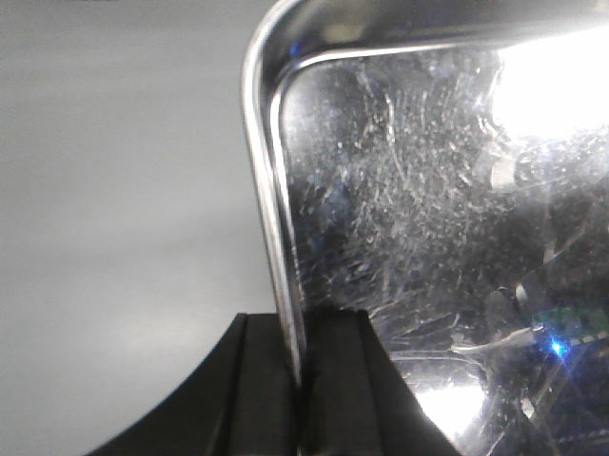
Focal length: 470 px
The camera sees pixel (566, 238) at a depth of 5.7 inches.
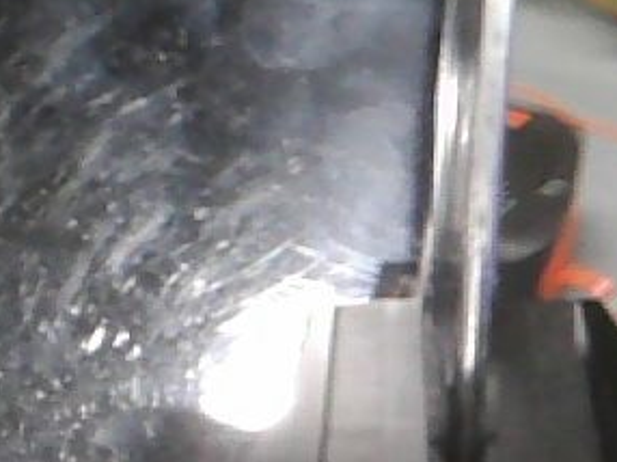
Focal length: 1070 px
The camera sees pixel (225, 404) at a depth of 6.9 inches.
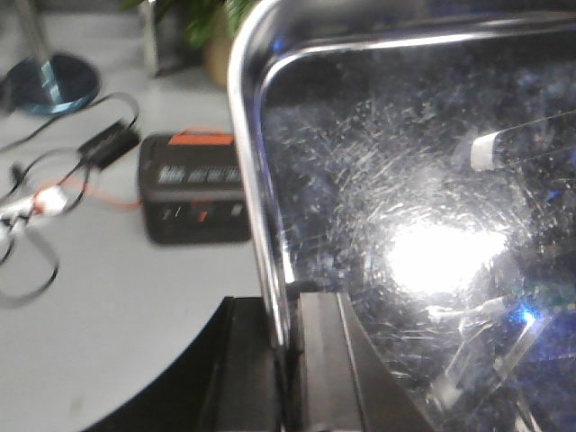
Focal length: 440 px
The camera sees pixel (376, 96) at a depth of 6.6 inches.
